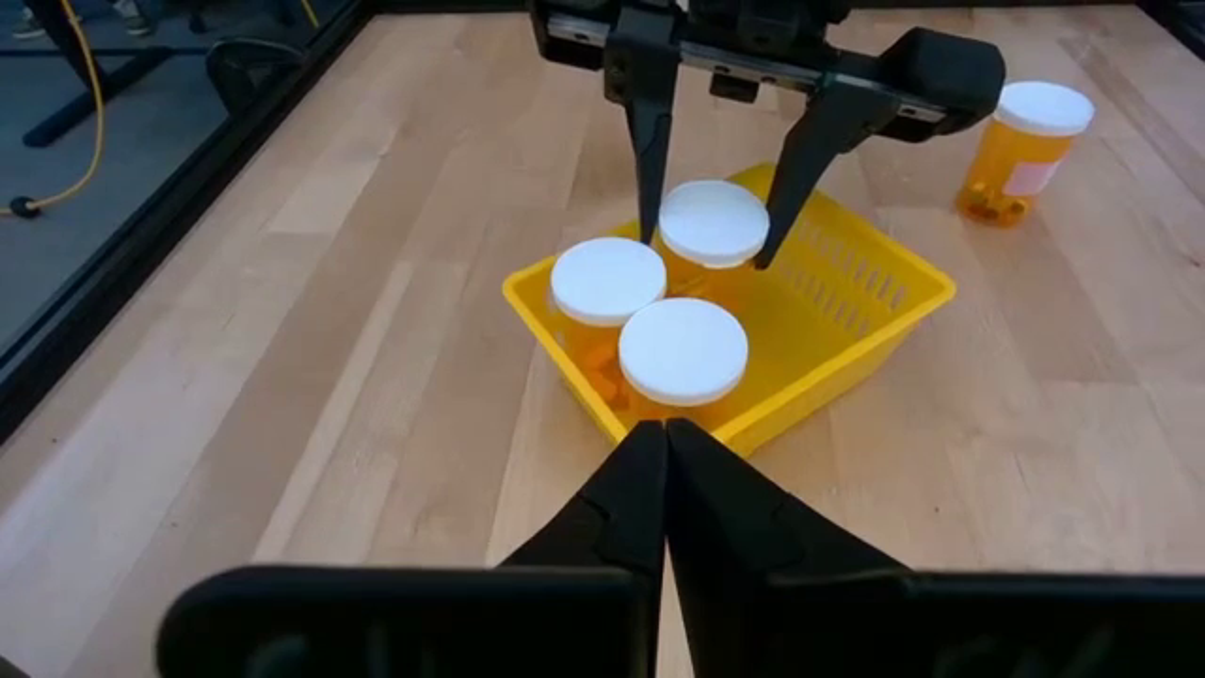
Input: After a 180-degree roll of the camera about its lens axis, is the pill bottle seen at column 1044, row 112 pictured to the left or right of the white cap seen at column 684, row 345?
Output: left
Input: If a divider were set up midway between the pill bottle seen at column 1044, row 112 and the white cap seen at column 684, row 345, which compartment would the white cap seen at column 684, row 345 end up in, from the camera's view: left or right?
Output: left
Input: Measuring distance in pixels from the image's bottom edge, which of the pill bottle seen at column 1044, row 112 or the white cap seen at column 684, row 345 is farther?
Output: the pill bottle
Input: Which side of the image has the basket seen at column 848, row 290 in it, right or left?
Output: right
Input: Would a camera move just long enough to touch the pill bottle seen at column 1044, row 112 be too short to touch the white cap seen at column 684, row 345?
Output: no
